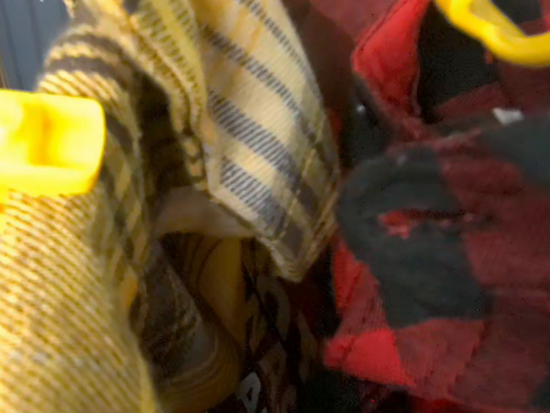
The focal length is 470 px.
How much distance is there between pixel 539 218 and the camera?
0.084m

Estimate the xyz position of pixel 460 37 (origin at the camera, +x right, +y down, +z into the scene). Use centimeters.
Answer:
(4.3, -3.9, 13.7)

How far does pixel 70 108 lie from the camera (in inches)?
2.40

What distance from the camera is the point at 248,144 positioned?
0.101m

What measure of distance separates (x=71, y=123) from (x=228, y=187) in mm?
44

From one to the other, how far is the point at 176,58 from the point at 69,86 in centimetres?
2.0

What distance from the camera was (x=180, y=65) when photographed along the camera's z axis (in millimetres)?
80

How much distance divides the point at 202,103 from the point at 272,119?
2.0 centimetres

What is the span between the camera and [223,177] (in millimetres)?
99

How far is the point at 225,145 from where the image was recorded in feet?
0.321

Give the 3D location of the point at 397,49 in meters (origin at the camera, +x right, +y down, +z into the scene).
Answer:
(0.027, -0.035, 0.129)

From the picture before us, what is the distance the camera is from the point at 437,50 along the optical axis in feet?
0.459

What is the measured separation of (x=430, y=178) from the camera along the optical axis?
85mm

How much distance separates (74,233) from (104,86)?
0.075 ft

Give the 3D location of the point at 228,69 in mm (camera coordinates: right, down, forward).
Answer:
(-10, -26, 95)

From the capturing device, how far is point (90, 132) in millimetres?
62

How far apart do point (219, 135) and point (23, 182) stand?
0.047 m

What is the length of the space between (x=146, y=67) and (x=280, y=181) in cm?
4.1
